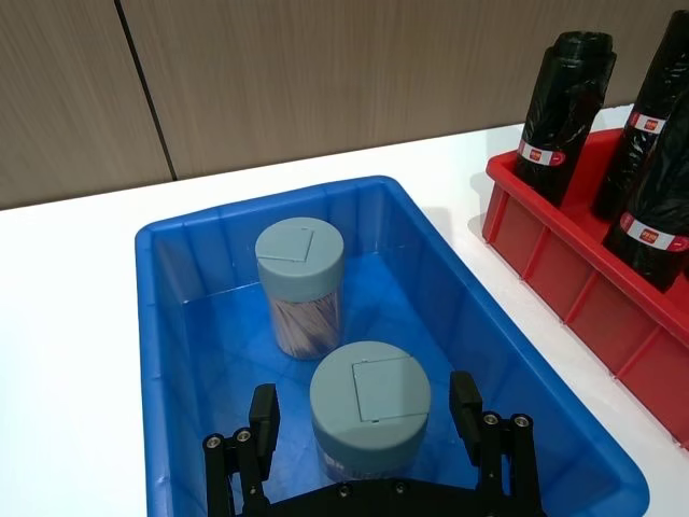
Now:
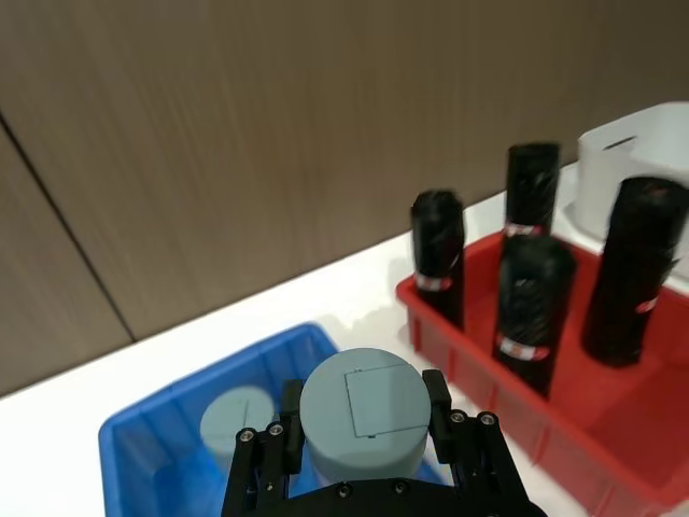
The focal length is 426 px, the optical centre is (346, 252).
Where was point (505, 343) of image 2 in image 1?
[634, 226]
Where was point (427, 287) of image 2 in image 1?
[535, 158]
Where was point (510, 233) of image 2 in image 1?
[637, 128]
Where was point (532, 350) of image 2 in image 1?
[670, 239]
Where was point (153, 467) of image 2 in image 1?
[184, 295]
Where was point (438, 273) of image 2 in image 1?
[554, 143]
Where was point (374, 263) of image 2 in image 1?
[446, 153]
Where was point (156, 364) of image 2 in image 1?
[197, 205]
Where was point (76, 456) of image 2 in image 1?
[105, 273]
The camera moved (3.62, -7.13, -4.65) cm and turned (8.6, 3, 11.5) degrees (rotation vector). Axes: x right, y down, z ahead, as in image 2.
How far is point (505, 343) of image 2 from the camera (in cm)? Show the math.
Same point in image 1: (634, 226)
Lens distortion: small
Without the rotation = (634, 226) rotated by (-8.6, -3, -11.5) degrees = (597, 237)
Shift in y = 237 − 343 = -106 px
Pixels from centre = 237 − 252 = -15 px
Depth = (focal length × move down − pixels from centre × move ahead) / shift = (426 × (-7.13) − (-15) × (-4.65)) / (-106) = (-3037.38 − 69.75) / (-106) = -3107.13 / (-106) = 29.3 cm
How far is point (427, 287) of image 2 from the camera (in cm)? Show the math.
Same point in image 1: (535, 158)
Lens distortion: small
Without the rotation = (535, 158) rotated by (-8.6, -3, -11.5) degrees = (489, 193)
Shift in y = 193 − 287 = -94 px
Pixels from centre = 193 − 252 = -59 px
Depth = (focal length × move down − pixels from centre × move ahead) / shift = (426 × (-7.13) − (-59) × (-4.65)) / (-94) = (-3037.38 − 274.35) / (-94) = -3311.73 / (-94) = 35.2 cm
